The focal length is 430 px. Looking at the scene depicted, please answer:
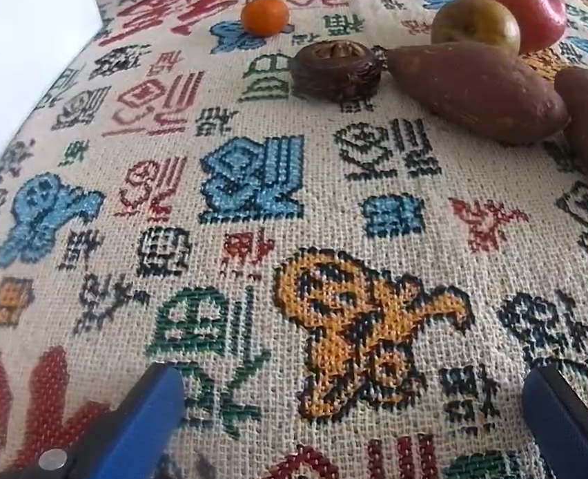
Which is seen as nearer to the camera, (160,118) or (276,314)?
(276,314)

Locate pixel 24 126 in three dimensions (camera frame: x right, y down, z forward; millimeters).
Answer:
(-178, -73, 232)

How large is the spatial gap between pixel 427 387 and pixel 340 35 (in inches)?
8.74

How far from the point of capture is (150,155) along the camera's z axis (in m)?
0.188

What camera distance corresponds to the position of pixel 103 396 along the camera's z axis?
0.116 metres

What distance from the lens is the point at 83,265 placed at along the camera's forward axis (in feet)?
0.491

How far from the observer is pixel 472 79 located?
15.4cm

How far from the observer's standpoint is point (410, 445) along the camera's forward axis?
3.88 inches

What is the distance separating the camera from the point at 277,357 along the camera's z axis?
4.70 inches

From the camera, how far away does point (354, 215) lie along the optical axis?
0.150 meters

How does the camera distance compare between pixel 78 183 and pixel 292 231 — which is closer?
pixel 292 231

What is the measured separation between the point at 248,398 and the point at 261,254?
0.163 ft

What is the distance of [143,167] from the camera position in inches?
7.19

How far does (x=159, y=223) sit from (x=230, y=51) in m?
0.143

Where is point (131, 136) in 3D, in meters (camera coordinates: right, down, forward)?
(-0.083, -0.051, 0.200)

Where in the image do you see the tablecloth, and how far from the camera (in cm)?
(355, 221), 14.8 cm

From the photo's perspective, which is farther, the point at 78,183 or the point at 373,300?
the point at 78,183

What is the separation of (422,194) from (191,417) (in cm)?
10.9
